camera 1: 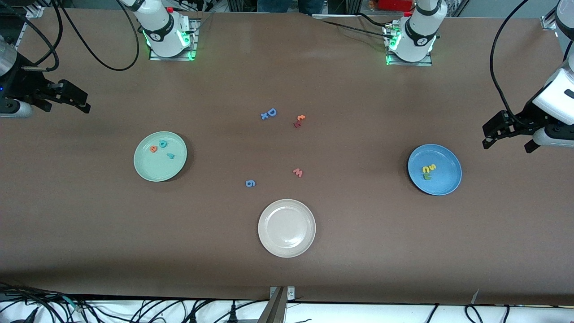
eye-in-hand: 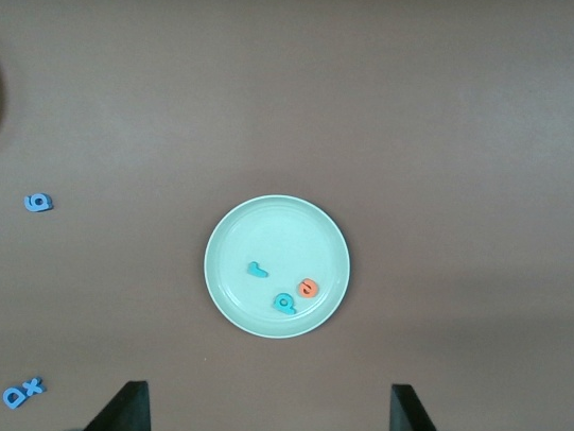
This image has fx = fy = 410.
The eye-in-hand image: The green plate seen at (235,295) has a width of 0.201 metres.
